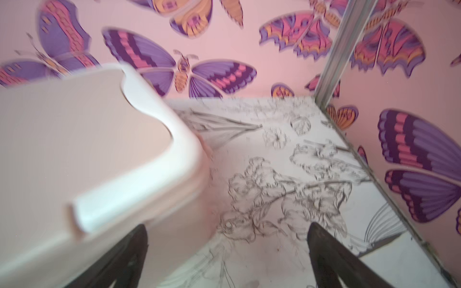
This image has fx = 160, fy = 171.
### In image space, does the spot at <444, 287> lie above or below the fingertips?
below

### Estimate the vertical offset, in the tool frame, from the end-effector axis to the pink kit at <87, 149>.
3.4 cm up

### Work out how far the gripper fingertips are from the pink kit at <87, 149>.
10.6 cm

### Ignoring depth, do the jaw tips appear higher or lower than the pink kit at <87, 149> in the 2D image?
lower

